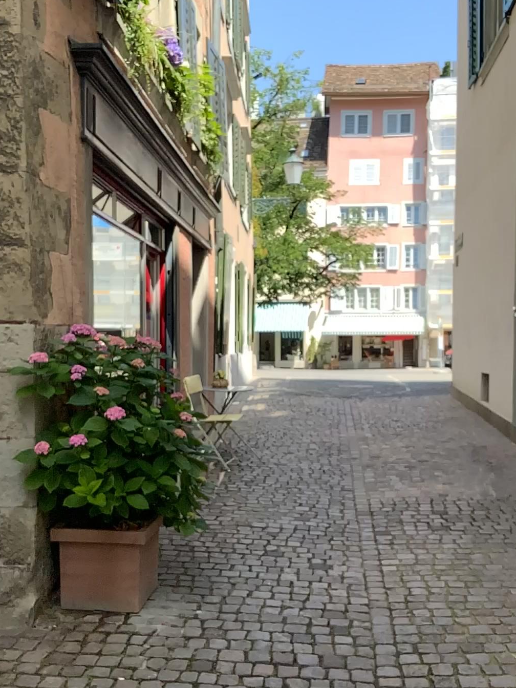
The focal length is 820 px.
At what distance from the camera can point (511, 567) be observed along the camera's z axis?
4.37 m

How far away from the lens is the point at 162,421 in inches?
156

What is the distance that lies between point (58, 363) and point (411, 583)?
2094 mm

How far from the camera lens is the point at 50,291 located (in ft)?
12.7

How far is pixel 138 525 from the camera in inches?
153

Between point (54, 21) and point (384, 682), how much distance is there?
3.32m

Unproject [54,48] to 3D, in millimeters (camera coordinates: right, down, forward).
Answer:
(-965, -1394, 3975)

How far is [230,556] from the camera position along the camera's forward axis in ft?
15.2

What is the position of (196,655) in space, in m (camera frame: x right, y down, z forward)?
(-0.25, 1.28, 3.33)

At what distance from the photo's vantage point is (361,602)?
3956mm

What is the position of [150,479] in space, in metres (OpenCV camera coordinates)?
(-0.50, 0.63, 3.82)

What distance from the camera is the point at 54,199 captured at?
13.0ft

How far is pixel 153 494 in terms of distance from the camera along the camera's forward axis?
3.94 meters

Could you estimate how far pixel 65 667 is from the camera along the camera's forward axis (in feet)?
10.5
